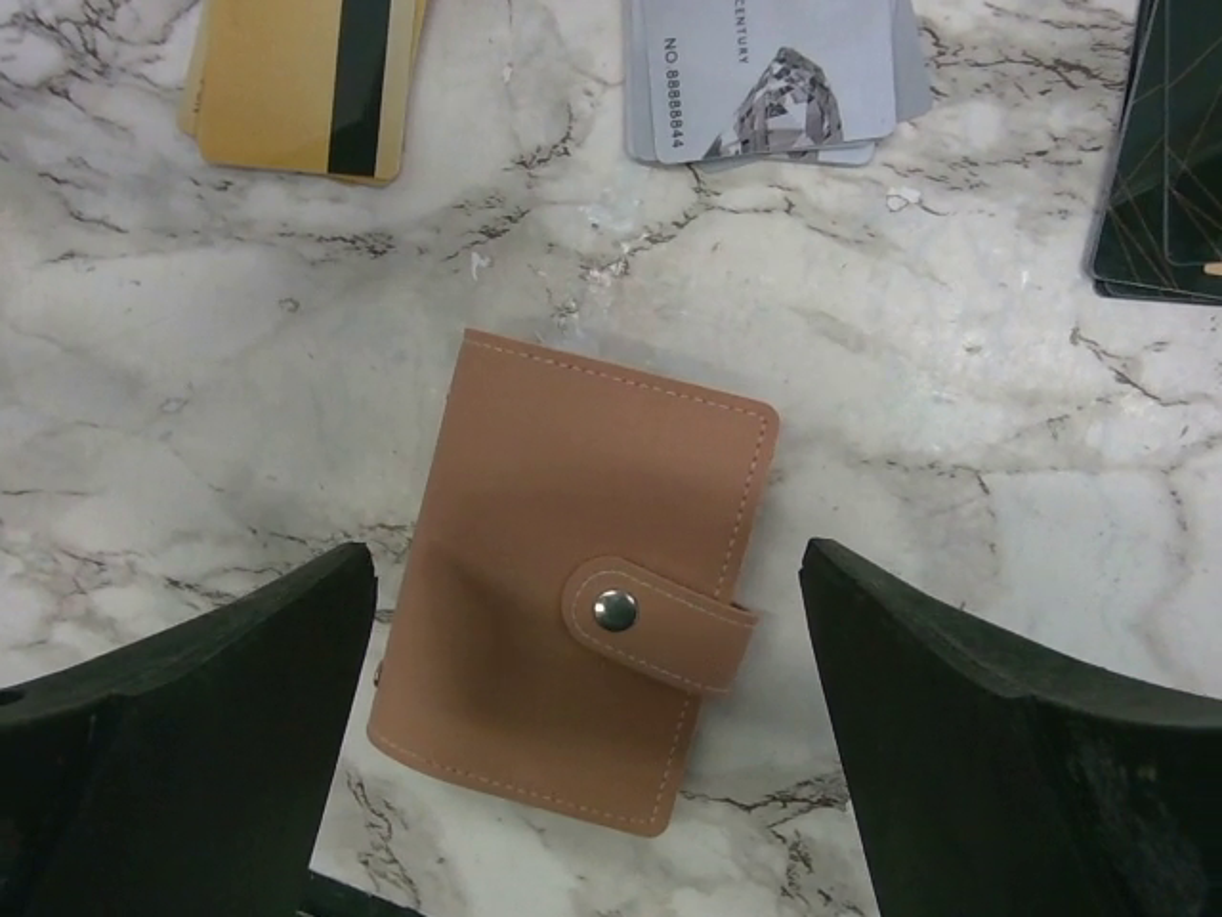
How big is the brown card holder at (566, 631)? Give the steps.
Physical span ≈ 10.3 cm
Edge pixels: (529, 803), (636, 371)
Apparent span = √((636 - 529)² + (803 - 371)²) = 445 px
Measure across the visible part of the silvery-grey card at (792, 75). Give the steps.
Physical span ≈ 5.4 cm
Edge pixels: (650, 82), (893, 71)
Apparent span = √((893 - 650)² + (82 - 71)²) = 243 px
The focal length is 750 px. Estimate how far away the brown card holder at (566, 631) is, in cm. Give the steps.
Distance from the camera = focal length × physical span / apparent span = 750 × 10.3 / 445 = 17.4 cm
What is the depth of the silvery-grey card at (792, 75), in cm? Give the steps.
Distance from the camera = focal length × physical span / apparent span = 750 × 5.4 / 243 = 16.7 cm
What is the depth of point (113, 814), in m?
0.072
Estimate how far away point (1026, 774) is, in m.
0.068
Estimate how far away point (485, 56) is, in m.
0.182
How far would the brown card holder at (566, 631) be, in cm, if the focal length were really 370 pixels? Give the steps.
Distance from the camera = focal length × physical span / apparent span = 370 × 10.3 / 445 = 8.6 cm
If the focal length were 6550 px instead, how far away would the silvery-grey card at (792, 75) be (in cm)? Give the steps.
Distance from the camera = focal length × physical span / apparent span = 6550 × 5.4 / 243 = 145.6 cm
